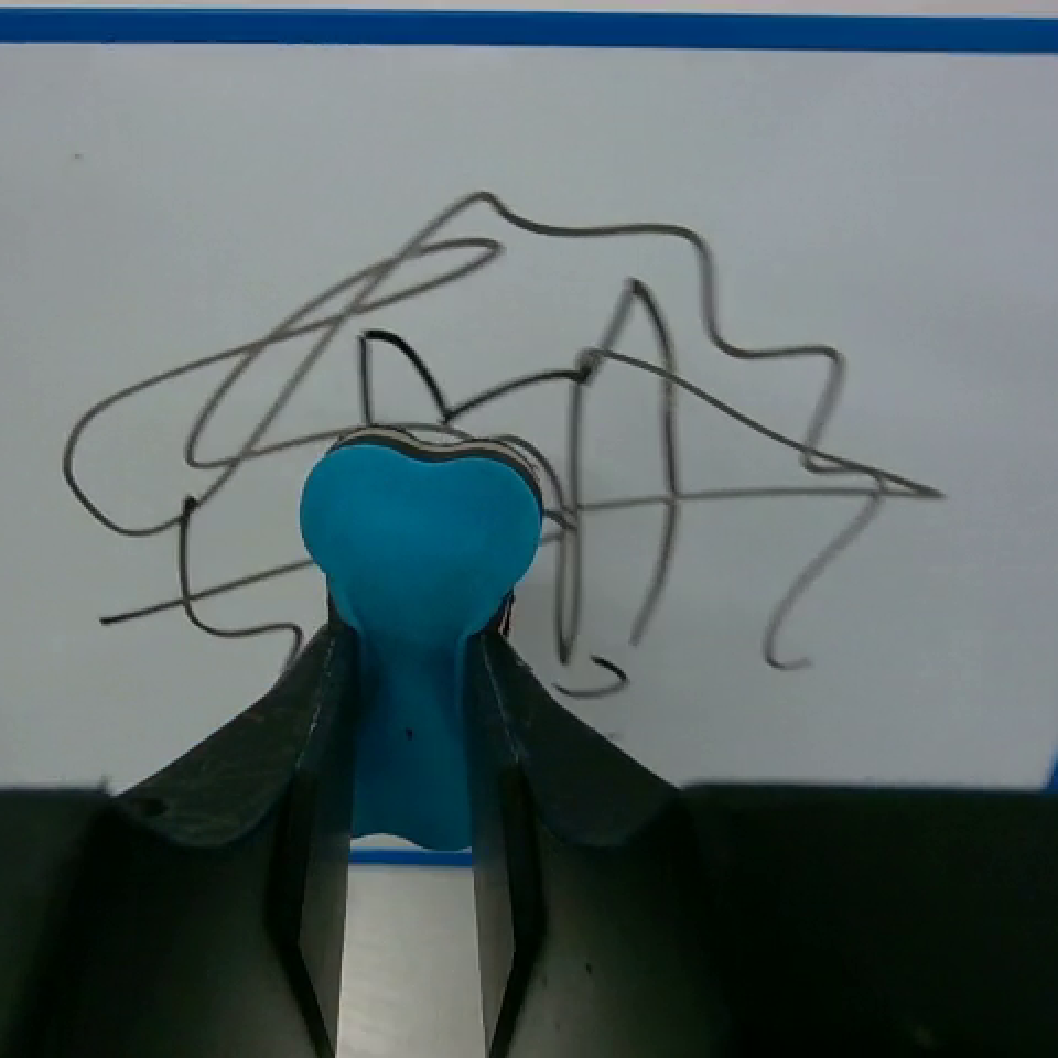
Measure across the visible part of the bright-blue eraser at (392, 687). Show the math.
Actual size ≈ 6.4 cm
Opposite edges: (368, 834), (431, 456)
Apparent size = √((431 − 368)² + (834 − 456)²) = 383 px
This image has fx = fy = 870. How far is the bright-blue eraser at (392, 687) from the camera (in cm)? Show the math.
Distance from the camera = focal length × actual size ÷ apparent size = 870 × 6.4 ÷ 383 = 14.5 cm
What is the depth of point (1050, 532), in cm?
20.0
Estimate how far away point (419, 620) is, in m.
0.14
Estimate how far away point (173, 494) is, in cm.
21.4
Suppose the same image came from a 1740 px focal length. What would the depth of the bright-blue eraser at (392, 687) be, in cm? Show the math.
Distance from the camera = focal length × actual size ÷ apparent size = 1740 × 6.4 ÷ 383 = 29.1 cm
